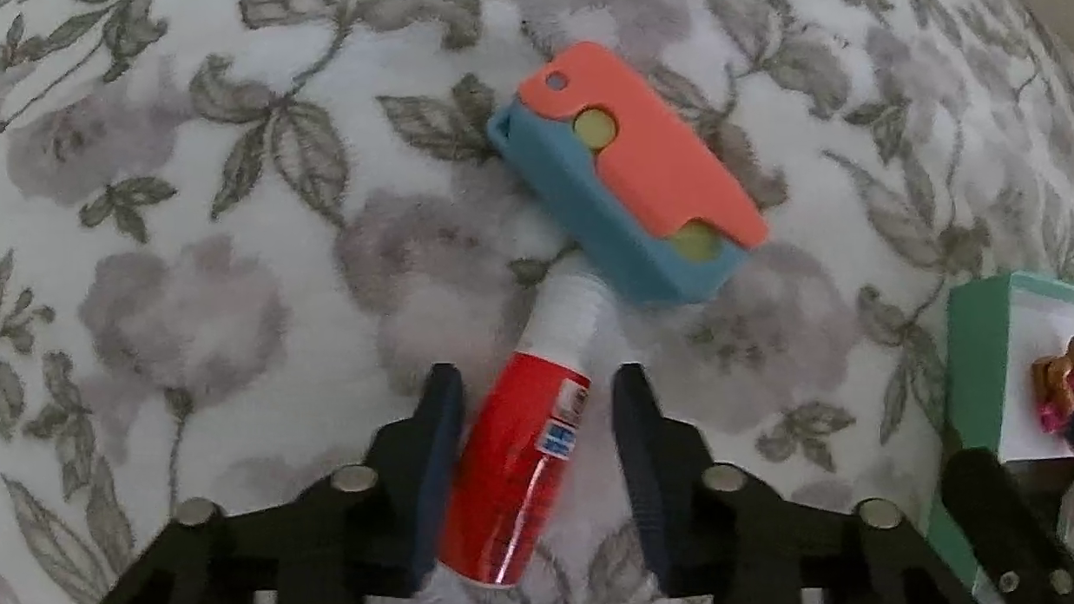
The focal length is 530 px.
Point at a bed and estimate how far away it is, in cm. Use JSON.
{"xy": [205, 186], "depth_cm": 12.8}
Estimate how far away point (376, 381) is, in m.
0.12
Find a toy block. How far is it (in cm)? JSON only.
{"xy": [622, 186], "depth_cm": 12.4}
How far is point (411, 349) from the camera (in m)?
0.13
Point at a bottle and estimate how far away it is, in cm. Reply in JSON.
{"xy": [513, 472], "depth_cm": 10.2}
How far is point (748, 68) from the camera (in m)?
0.16
